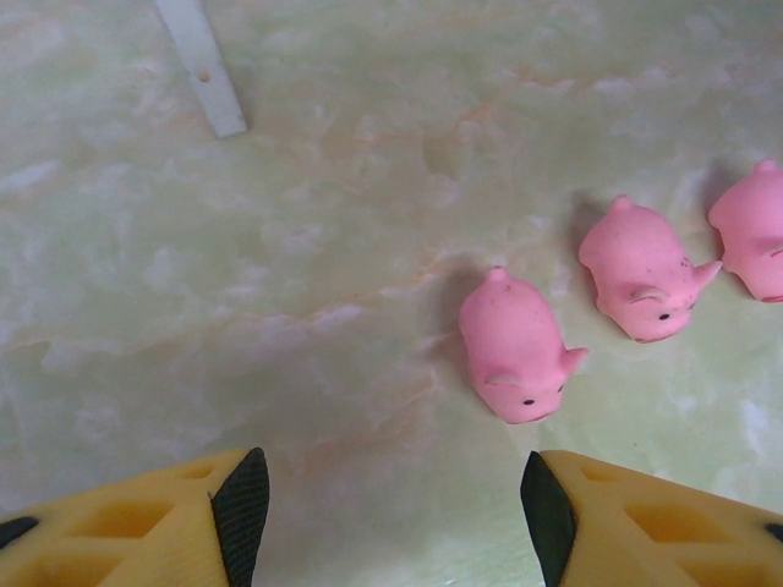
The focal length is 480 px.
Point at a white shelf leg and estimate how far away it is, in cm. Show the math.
Pixel: (201, 67)
Edge pixels: (187, 71), (220, 56)
Apparent size = sqrt((220 - 187)^2 + (71 - 56)^2) = 36 px
True size: about 1.1 cm
Depth = focal length * true size / apparent size = 480 * 1.1 / 36 = 14.7 cm
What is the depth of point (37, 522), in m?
0.062
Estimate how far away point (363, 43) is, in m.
0.198
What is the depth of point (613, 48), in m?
0.209
